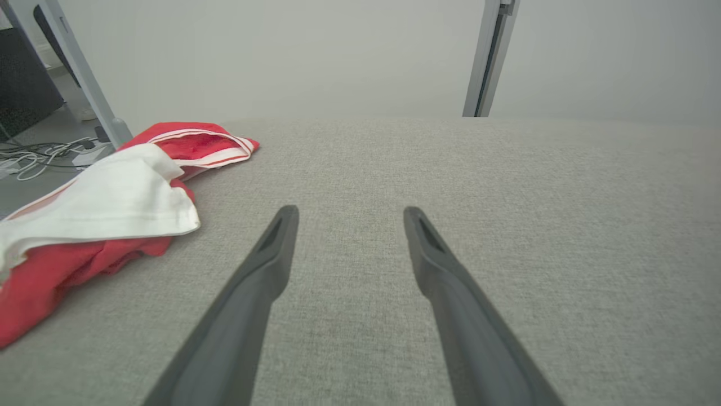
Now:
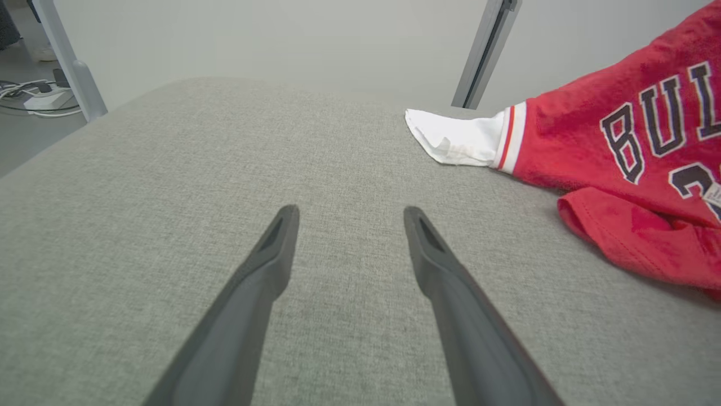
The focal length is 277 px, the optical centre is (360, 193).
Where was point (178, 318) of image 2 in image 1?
hidden
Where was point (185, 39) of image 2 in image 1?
[207, 87]
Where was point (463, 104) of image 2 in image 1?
[474, 113]
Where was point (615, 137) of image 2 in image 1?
moved
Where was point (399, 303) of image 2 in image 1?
[418, 315]
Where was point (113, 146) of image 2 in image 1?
hidden
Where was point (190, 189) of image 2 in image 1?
[225, 228]
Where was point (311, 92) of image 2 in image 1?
[323, 124]
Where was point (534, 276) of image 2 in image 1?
[549, 279]
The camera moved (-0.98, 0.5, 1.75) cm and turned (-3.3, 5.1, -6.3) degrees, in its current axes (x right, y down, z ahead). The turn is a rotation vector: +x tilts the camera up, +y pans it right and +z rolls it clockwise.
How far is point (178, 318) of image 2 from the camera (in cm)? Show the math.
In image 1: hidden, so can't triangulate
Depth by eye ≈ 13.3 cm
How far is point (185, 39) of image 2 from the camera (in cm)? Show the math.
In image 1: (207, 87)
Lens distortion: small
Corrected for the turn = (207, 87) rotated by (3.3, -5.1, 6.3) degrees = (183, 43)
Shift in y = 43 - 39 = 4 px, too small to triangulate
Depth by eye ≈ 64.1 cm
